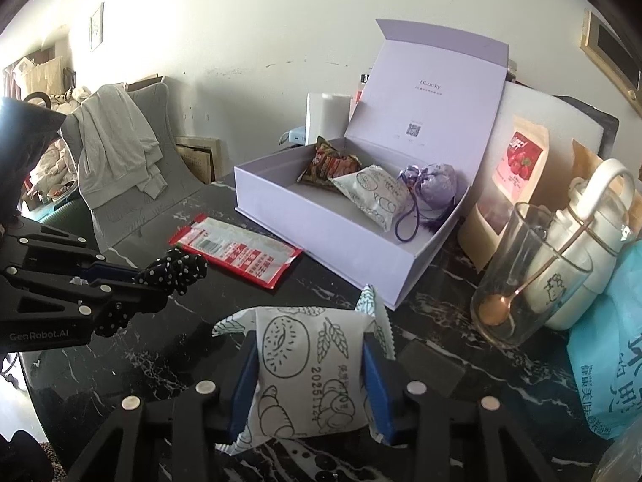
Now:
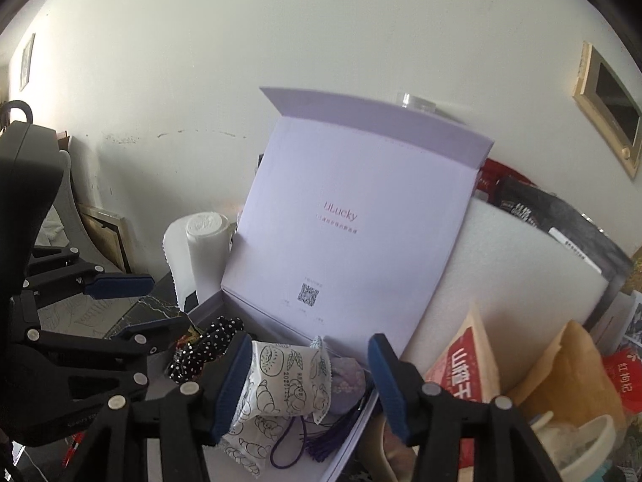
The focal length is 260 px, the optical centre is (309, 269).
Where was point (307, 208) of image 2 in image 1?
[409, 83]
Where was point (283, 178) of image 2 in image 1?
[392, 69]
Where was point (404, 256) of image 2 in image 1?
[471, 106]
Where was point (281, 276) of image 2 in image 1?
[394, 121]
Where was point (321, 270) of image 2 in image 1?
[421, 115]
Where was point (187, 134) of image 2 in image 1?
[295, 63]
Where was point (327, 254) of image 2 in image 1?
[424, 106]
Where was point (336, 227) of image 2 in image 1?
[429, 92]
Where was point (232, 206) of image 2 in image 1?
hidden
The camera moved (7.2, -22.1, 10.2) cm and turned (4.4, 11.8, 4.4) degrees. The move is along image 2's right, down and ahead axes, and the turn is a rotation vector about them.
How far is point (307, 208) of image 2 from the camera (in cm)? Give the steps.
Match in image 1: (409, 83)
Lens distortion: too large to triangulate
Depth: about 26.3 cm
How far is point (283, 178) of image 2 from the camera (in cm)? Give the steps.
Match in image 1: (392, 69)
Lens distortion: too large to triangulate
Depth: about 27.2 cm
